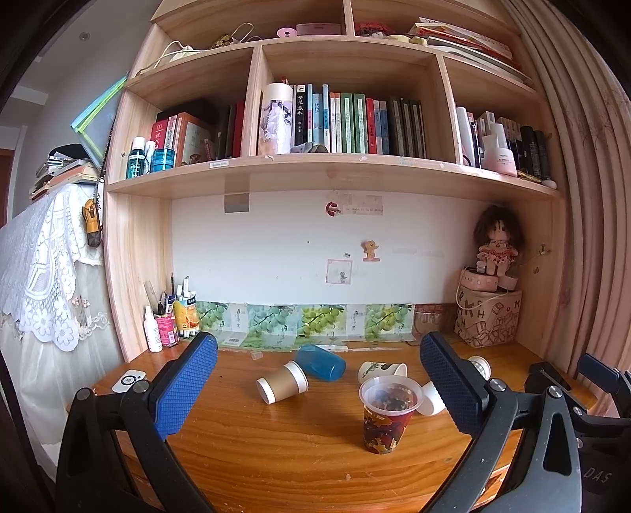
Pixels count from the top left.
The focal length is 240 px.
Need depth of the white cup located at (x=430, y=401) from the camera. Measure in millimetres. 333
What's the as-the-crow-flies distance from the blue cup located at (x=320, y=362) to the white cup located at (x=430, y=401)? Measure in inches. 9.7
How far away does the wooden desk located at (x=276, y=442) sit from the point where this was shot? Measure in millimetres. 306
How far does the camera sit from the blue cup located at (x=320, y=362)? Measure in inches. 19.3
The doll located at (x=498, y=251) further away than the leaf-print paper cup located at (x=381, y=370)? Yes.
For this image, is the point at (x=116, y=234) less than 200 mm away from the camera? No.
